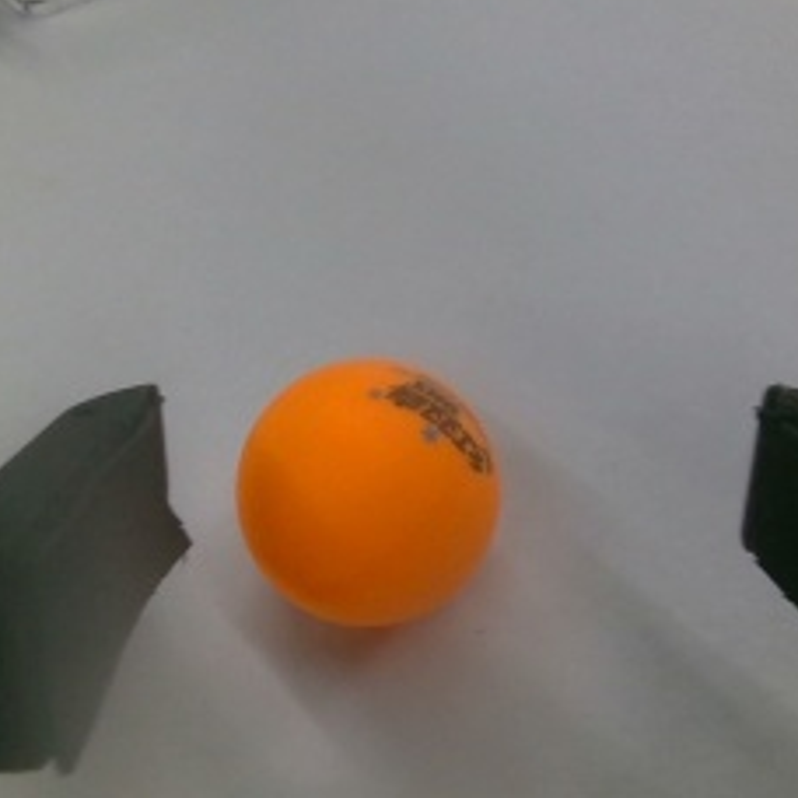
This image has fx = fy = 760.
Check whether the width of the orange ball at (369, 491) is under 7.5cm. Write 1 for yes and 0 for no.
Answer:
1
